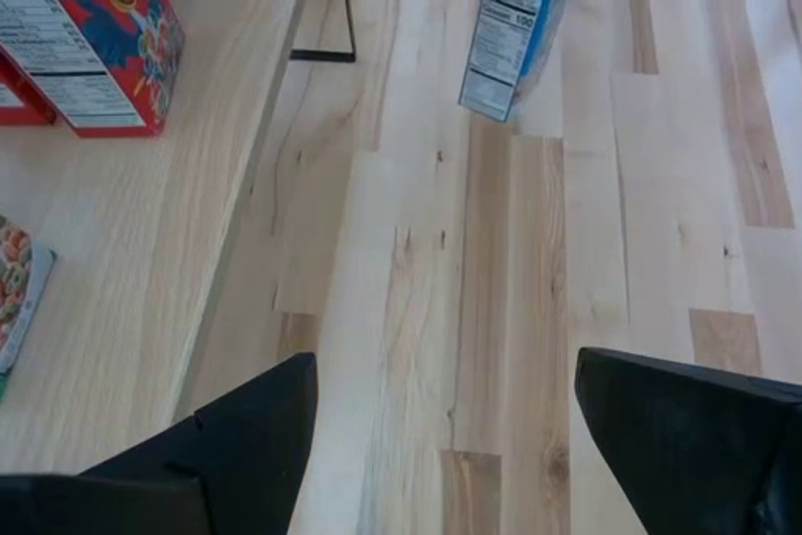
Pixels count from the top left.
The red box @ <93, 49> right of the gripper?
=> no
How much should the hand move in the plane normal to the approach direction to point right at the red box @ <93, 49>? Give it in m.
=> 0.134 to the left / 0.076 up
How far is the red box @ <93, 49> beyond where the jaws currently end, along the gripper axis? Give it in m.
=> 0.125
